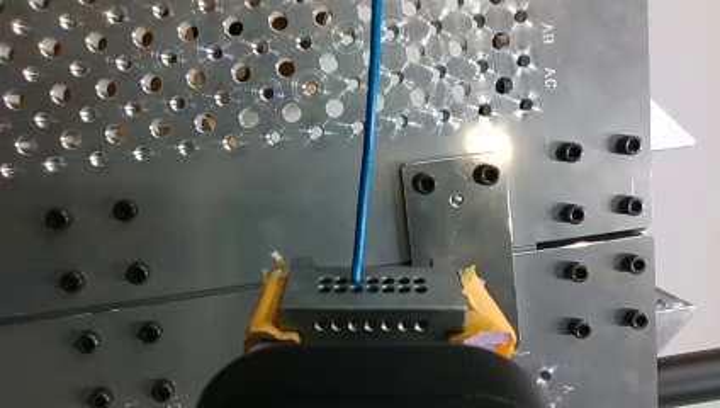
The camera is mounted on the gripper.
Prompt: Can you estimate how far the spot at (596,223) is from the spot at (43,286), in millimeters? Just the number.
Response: 269

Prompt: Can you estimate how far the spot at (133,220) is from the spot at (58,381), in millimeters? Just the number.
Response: 89

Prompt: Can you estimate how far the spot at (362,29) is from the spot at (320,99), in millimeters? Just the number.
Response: 36

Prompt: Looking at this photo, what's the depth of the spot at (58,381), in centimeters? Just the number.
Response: 24.9

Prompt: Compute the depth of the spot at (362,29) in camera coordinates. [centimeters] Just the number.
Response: 23.2

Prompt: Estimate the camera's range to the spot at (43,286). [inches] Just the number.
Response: 9.5

